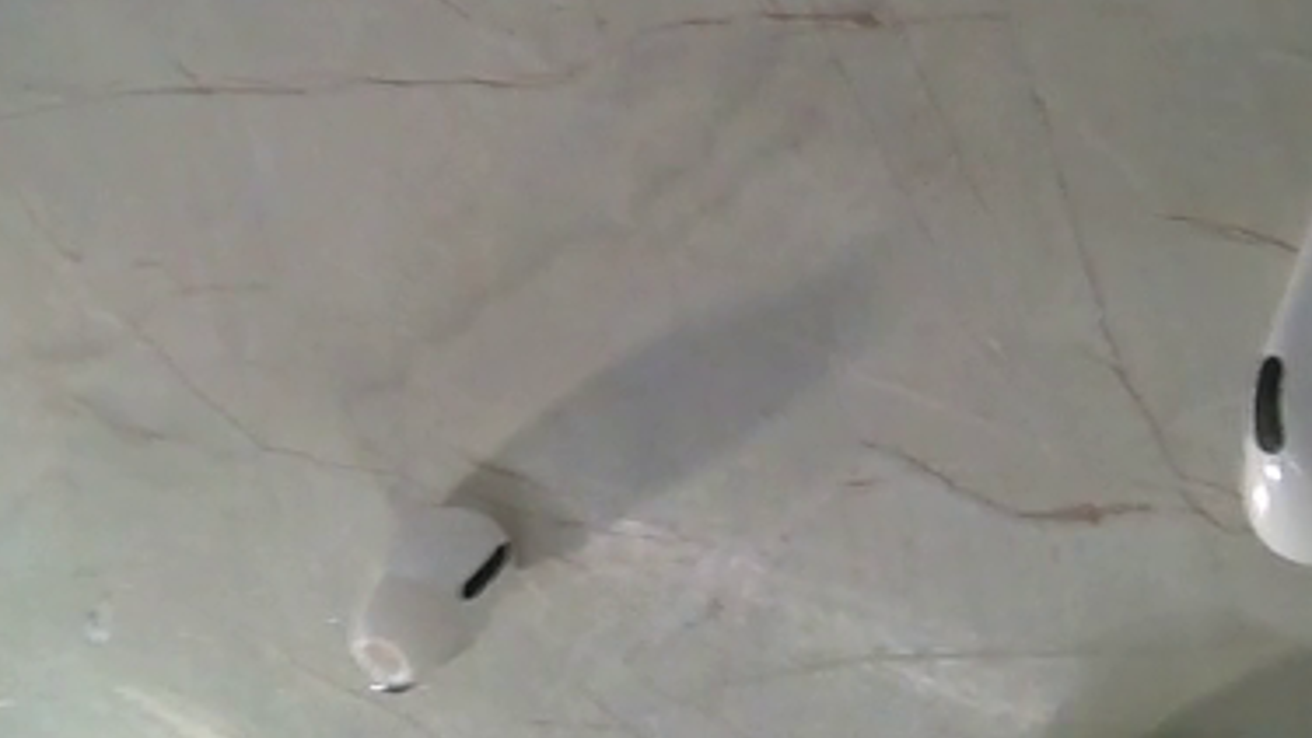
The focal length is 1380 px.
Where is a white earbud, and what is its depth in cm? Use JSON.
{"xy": [428, 603], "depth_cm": 16.6}
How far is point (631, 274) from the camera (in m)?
0.159
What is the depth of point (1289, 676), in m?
0.129
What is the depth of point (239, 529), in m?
0.201
